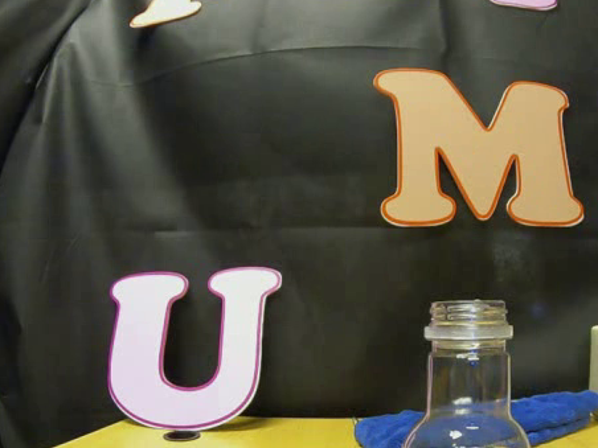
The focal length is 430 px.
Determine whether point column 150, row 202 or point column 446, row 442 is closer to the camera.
point column 446, row 442
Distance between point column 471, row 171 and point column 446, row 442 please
0.607 metres
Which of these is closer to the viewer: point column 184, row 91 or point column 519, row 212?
point column 519, row 212
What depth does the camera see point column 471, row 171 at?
0.671 metres
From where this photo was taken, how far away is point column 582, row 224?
0.633 metres
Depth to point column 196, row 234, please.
0.716 metres
